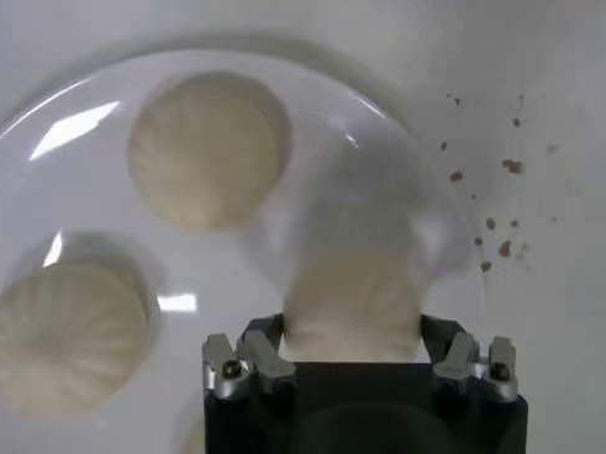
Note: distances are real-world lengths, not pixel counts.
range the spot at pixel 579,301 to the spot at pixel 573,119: 14.4 centimeters
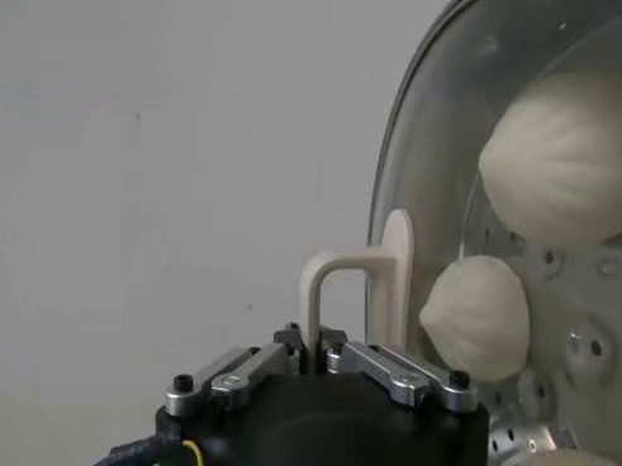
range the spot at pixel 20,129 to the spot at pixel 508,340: 54.8 centimeters
